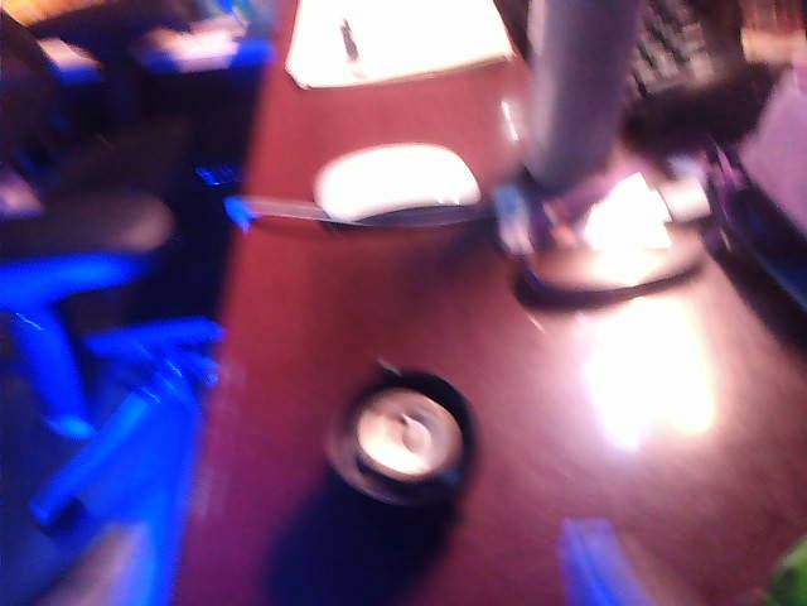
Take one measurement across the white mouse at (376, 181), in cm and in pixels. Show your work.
Real size ≈ 12.1 cm
Edge pixels: (314, 191), (468, 168)
Apparent size = √((468 − 314)² + (191 − 168)²) = 156 px
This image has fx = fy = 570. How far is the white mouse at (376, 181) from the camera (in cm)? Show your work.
Depth = focal length × real size / apparent size = 570 × 12.1 / 156 = 44.2 cm
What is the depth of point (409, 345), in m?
0.330
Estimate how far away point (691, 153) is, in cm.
41.7
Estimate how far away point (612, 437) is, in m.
0.280
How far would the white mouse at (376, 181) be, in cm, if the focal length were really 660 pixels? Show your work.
Depth = focal length × real size / apparent size = 660 × 12.1 / 156 = 51.2 cm
